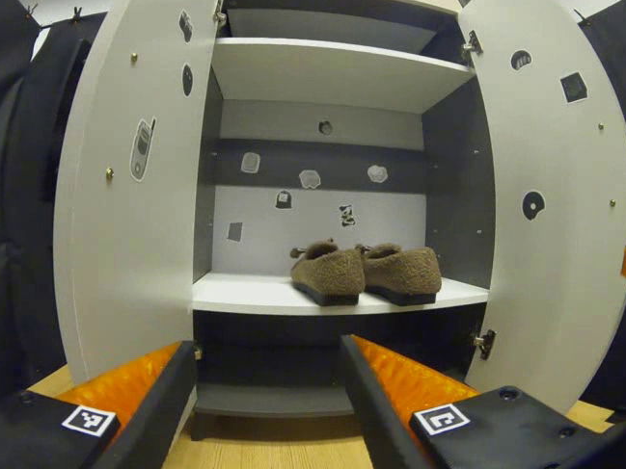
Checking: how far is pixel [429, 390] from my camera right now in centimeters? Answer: 10.0
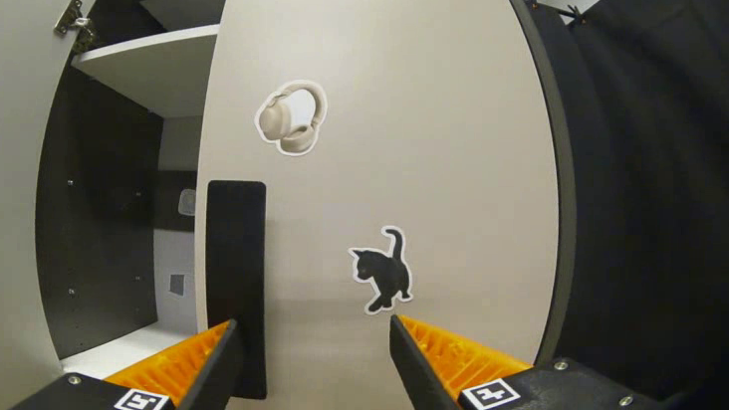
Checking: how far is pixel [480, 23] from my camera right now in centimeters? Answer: 21.0
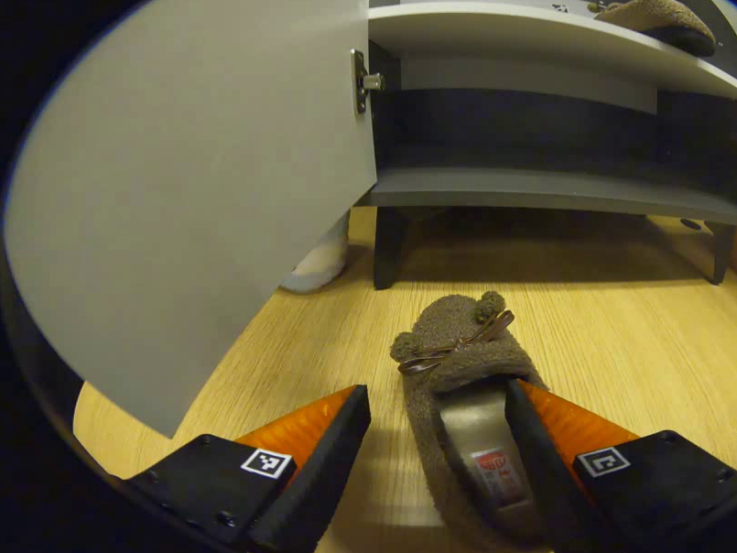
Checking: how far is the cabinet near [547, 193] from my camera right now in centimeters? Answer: 27.1
